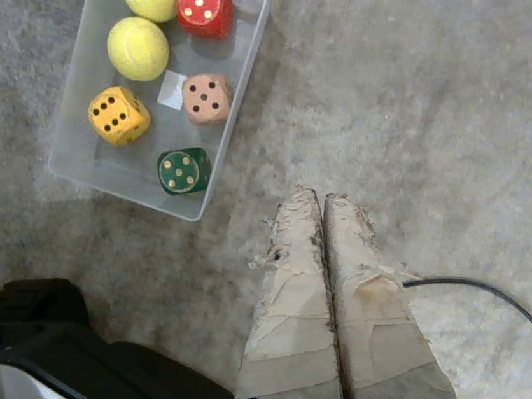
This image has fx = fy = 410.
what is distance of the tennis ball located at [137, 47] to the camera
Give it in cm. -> 44.1 centimetres.
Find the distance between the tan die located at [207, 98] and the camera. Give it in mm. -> I'd say 457 millimetres.
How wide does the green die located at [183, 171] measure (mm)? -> roughly 60 millimetres
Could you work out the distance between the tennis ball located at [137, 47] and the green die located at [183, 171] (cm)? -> I'd say 14.0 centimetres.
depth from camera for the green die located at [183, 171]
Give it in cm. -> It's roughly 46.5 centimetres from the lens.
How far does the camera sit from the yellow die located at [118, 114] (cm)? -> Roughly 45.8 centimetres from the viewpoint.
